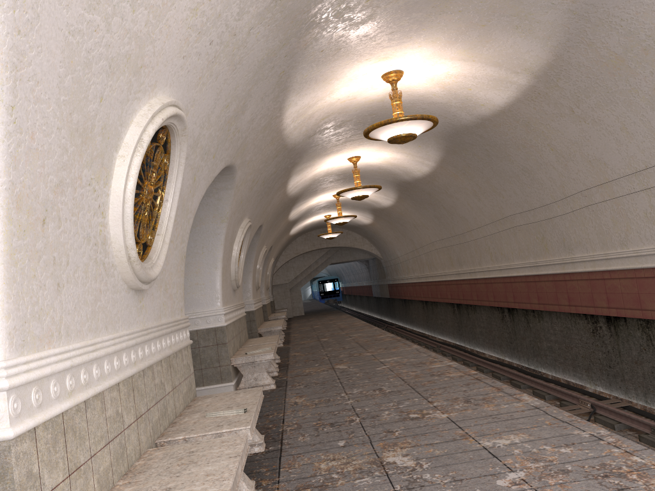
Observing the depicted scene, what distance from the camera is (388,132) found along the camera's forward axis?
7348mm

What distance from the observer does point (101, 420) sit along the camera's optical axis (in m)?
2.74

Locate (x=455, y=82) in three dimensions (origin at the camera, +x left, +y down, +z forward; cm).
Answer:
(-179, -228, 793)

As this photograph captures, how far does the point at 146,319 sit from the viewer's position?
12.6 ft

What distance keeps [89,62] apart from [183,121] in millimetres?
1309

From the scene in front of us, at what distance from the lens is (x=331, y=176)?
14.1 meters

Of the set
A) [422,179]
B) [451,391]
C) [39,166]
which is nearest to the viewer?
[39,166]

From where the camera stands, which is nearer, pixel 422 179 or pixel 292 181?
pixel 292 181

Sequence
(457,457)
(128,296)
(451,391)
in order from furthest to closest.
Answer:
(451,391)
(457,457)
(128,296)

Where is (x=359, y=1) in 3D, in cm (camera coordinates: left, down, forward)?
(-29, -226, 526)

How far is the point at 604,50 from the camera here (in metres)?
5.96

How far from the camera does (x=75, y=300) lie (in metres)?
2.60

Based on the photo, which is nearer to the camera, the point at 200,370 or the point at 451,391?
the point at 451,391

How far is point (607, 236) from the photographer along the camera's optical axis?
813cm

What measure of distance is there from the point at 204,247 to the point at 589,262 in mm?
5808

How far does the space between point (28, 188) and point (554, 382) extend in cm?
998

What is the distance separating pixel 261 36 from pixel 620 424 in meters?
6.42

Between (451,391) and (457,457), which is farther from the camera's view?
(451,391)

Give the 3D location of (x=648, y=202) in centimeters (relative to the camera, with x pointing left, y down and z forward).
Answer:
(-399, -54, 703)

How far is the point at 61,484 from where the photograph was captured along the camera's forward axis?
87.5 inches

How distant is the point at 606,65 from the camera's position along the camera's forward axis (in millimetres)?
6145

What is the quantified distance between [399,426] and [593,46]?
14.5 ft

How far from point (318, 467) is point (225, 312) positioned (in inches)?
158
